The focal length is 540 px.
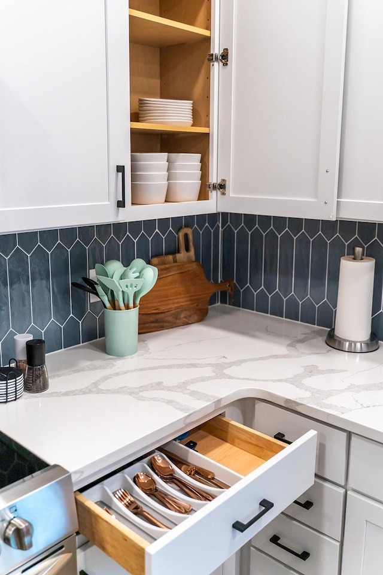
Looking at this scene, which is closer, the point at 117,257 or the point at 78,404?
the point at 78,404

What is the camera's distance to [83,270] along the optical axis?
6.12 feet

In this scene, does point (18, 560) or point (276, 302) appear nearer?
point (18, 560)

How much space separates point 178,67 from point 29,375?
46.1 inches

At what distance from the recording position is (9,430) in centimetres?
129

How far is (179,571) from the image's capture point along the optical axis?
1007 millimetres

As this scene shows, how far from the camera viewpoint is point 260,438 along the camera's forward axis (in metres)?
1.40

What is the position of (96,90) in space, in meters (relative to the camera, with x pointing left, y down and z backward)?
(0.25, -0.52, -1.44)

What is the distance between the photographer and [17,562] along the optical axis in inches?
40.0

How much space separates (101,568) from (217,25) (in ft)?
5.30

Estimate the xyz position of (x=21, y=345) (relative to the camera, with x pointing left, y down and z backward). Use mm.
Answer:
(495, 170, -1574)

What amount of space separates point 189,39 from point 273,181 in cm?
58

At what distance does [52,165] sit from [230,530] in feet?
3.12

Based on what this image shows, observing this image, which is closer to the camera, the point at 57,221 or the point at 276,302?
the point at 57,221

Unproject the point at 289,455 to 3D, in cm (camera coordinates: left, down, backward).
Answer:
(-23, 39, -125)

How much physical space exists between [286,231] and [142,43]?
0.86 metres

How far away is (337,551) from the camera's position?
1476mm

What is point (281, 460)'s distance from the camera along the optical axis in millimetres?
1227

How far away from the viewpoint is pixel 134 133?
1.88 m

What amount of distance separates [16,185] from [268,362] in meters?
0.94

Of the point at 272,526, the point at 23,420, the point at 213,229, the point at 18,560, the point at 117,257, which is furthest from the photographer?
the point at 213,229

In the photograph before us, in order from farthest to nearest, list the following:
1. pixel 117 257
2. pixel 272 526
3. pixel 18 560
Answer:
pixel 117 257 > pixel 272 526 > pixel 18 560

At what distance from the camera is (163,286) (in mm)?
2051
